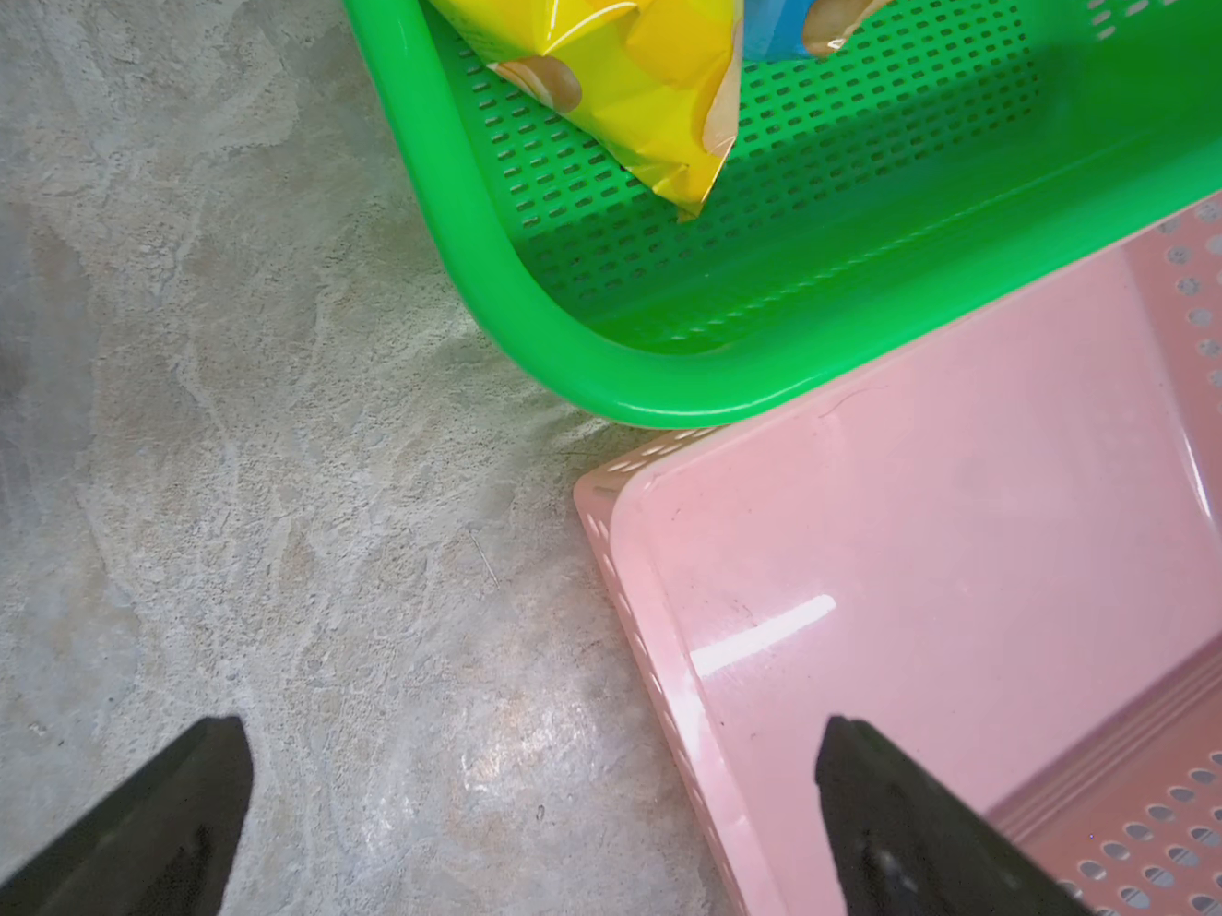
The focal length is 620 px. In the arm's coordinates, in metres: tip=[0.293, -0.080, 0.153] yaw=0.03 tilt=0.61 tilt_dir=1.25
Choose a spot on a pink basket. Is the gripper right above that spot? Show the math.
Pink basket: at (1036, 549)
Spot straight below the gripper: (453, 567)
Error right in the image ≈ 0.270 m
Error up in the image ≈ -0.003 m
Image right, in the arm's axes = (cos(yaw), sin(yaw)) = (cos(0.03), sin(0.03)) = (1.000, 0.030)
Image up, in the arm's axes = (-sin(yaw), cos(yaw)) = (-0.030, 1.000)
Move = error right * image right + error up * image up = 0.270 * (1.000, 0.030) + (-0.003) * (-0.030, 1.000) = (0.270, 0.005) m
Goal = tip + move = (0.293, -0.080) + (0.270, 0.005) = (0.563, -0.075) m
Distance to move = sqrt(0.270^2 + 0.005^2) = 0.270 m
Lined up (within 0.02 m)? 0.270 >= 0.02, so no
